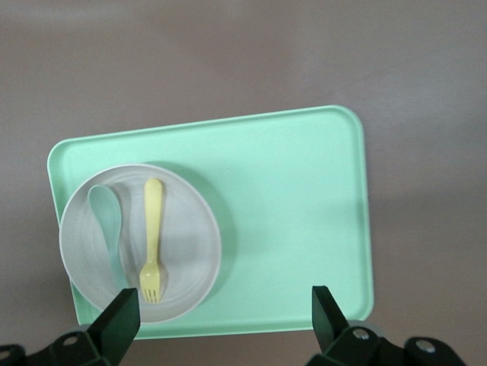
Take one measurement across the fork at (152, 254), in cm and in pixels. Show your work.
Physical size ≈ 15.9 cm
Endpoints: (152, 178), (152, 303)
Apparent size = 303 - 178 = 125 px
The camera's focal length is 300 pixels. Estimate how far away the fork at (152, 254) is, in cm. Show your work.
Distance from the camera = focal length × physical size / apparent size = 300 × 15.9 / 125 = 38.2 cm
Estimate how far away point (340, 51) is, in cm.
32.8
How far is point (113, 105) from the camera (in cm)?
35.5
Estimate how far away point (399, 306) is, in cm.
36.1
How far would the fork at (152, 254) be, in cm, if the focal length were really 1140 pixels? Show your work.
Distance from the camera = focal length × physical size / apparent size = 1140 × 15.9 / 125 = 145.0 cm
